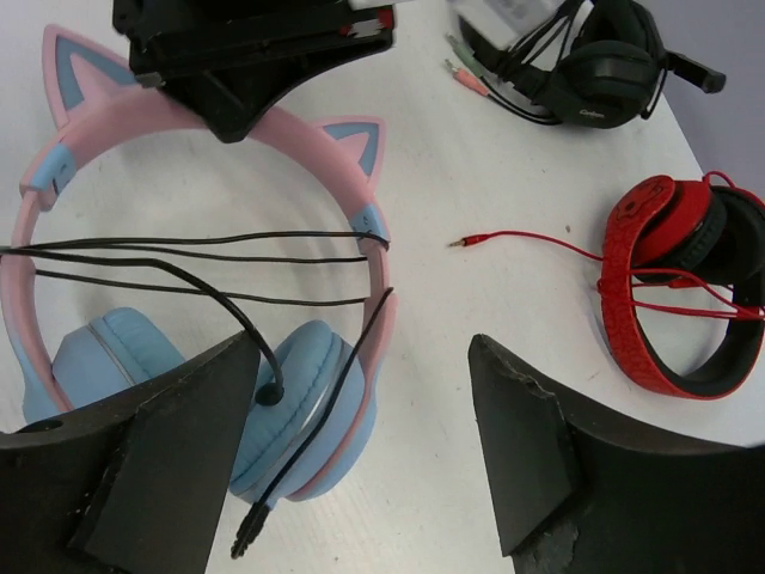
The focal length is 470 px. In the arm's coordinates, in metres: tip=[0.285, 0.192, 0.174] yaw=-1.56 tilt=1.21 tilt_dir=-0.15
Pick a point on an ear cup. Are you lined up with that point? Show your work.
Ear cup: at (117, 352)
Where the gripper would land, going straight down: (317, 367)
Offset right in the picture: about -0.078 m
Offset up in the picture: about 0.003 m
Picture right, in the arm's axes = (cos(yaw), sin(yaw)) = (cos(-1.56), sin(-1.56)) = (0.011, -1.000)
Picture up, in the arm's axes = (-sin(yaw), cos(yaw)) = (1.000, 0.011)
Move = offset right * picture right + offset up * picture up = -0.078 * (0.011, -1.000) + 0.003 * (1.000, 0.011) = (0.002, 0.078) m
New position = tip + move = (0.285, 0.192) + (0.002, 0.078) = (0.287, 0.270) m
Length of the move = sqrt(0.002^2 + 0.078^2) = 0.078 m
Lined up (within 0.02 m)? 0.078 >= 0.02, so no
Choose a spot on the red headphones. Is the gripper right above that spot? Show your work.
Red headphones: at (699, 227)
Where the gripper would land, going straight down: (317, 367)
Offset right in the picture: about 0.291 m
Offset up in the picture: about 0.122 m
Picture right, in the arm's axes = (cos(yaw), sin(yaw)) = (cos(-1.56), sin(-1.56)) = (0.011, -1.000)
Picture up, in the arm's axes = (-sin(yaw), cos(yaw)) = (1.000, 0.011)
Move = offset right * picture right + offset up * picture up = 0.291 * (0.011, -1.000) + 0.122 * (1.000, 0.011) = (0.125, -0.290) m
New position = tip + move = (0.285, 0.192) + (0.125, -0.290) = (0.410, -0.098) m
Length of the move = sqrt(0.125^2 + (-0.290)^2) = 0.316 m
Lined up (within 0.02 m)? 0.316 >= 0.02, so no
